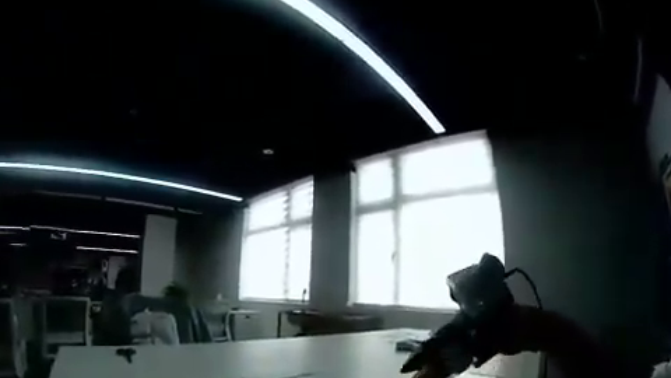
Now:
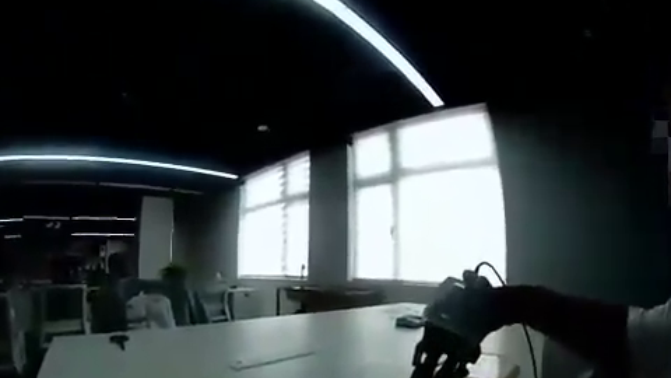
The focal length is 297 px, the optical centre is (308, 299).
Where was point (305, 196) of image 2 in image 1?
[308, 221]
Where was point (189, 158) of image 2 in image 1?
[194, 179]
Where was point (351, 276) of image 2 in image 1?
[352, 301]
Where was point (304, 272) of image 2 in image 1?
[305, 296]
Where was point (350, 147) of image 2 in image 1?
[353, 173]
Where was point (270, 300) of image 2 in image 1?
[271, 323]
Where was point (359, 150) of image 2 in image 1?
[362, 176]
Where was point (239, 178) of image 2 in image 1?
[243, 201]
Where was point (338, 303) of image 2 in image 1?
[339, 327]
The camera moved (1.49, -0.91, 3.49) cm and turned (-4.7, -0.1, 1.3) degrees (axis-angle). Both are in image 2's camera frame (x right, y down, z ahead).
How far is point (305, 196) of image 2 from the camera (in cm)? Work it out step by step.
Same point in image 1: (308, 221)
Lens distortion: small
With the camera's turn undone = (308, 221) rotated by (4.7, 0.1, -1.3) degrees = (306, 194)
Disparity in y = 194 - 196 = -2 px, too small to triangulate
Depth ~ 387.7 cm
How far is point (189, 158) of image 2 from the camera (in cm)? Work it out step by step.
Same point in image 1: (194, 179)
Lens distortion: too large to triangulate
Depth ~ 407.6 cm
